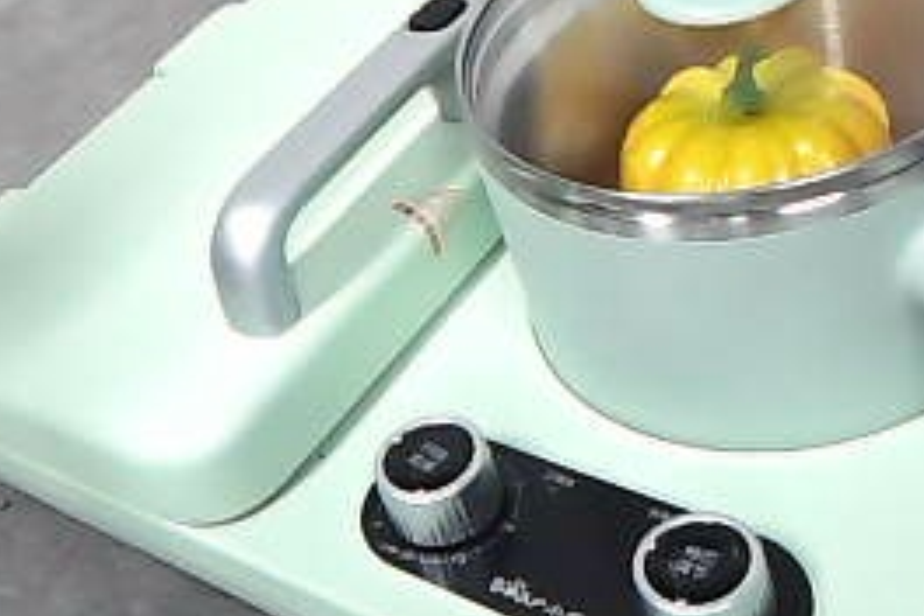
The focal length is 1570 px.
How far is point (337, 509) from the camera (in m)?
0.457
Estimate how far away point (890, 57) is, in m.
0.452
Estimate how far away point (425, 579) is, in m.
0.429
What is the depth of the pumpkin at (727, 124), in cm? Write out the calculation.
Physical span ≈ 7.5 cm
Endpoints: (620, 142), (883, 99)
Apparent span = √((883 - 620)² + (142 - 99)²) = 266 px
Distance from the camera = focal length · physical span / apparent span = 1570 · 7.5 / 266 = 44.3 cm
